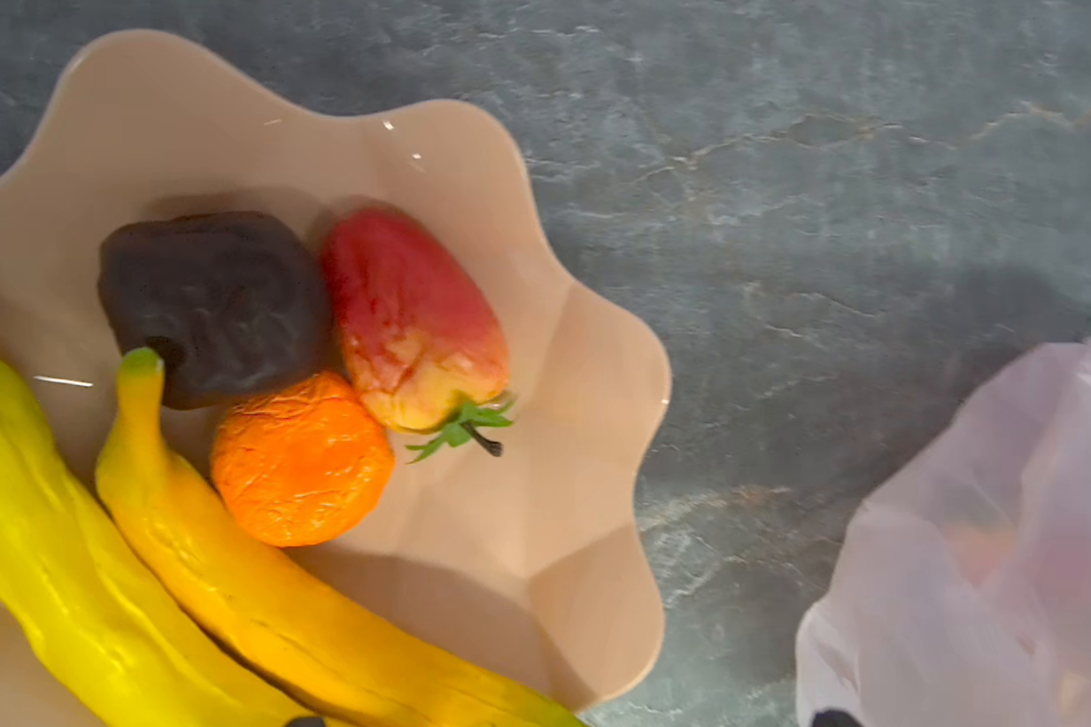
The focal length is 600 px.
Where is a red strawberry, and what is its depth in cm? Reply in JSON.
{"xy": [415, 321], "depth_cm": 19.4}
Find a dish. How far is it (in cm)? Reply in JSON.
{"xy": [526, 552], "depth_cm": 25.0}
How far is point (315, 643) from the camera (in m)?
0.204
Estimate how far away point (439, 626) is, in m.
0.246
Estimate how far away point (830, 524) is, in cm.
33.4
